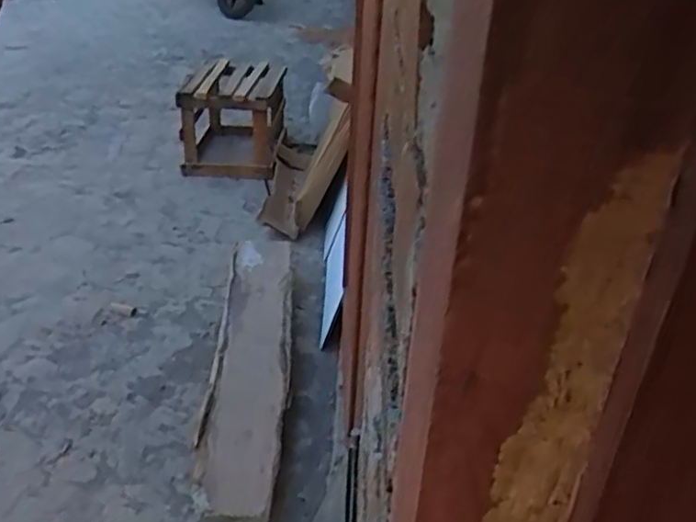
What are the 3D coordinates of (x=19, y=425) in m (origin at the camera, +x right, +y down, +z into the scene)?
(-0.665, 0.332, 1.313)

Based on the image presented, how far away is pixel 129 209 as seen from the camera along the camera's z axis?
2147 millimetres

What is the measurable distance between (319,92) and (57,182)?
1.077 meters

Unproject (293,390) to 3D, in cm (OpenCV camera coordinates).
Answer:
(-11.4, 26.9, 137.7)

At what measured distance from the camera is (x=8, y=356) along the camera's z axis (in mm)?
1474

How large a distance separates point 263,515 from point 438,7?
103.5 cm

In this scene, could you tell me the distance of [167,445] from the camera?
1.267 m

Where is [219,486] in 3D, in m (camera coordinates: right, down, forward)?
(-0.216, 0.380, 1.108)

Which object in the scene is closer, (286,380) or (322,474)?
(322,474)

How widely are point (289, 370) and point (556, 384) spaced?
129.5cm

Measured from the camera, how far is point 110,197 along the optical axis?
88.29 inches

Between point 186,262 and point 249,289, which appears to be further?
point 186,262

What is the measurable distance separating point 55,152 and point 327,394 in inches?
67.96

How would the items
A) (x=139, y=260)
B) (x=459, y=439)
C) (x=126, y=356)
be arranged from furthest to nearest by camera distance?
(x=139, y=260) > (x=126, y=356) > (x=459, y=439)

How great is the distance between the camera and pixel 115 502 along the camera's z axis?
1165 mm

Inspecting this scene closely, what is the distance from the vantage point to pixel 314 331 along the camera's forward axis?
5.410 ft

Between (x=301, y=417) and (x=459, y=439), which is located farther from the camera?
(x=301, y=417)

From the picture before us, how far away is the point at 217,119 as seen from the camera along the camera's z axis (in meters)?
2.646

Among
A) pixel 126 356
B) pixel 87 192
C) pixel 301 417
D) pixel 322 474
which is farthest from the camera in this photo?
pixel 87 192

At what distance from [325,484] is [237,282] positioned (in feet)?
2.058

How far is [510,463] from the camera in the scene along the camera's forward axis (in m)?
0.135

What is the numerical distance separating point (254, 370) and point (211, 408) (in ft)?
0.555

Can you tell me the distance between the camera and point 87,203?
2217 mm
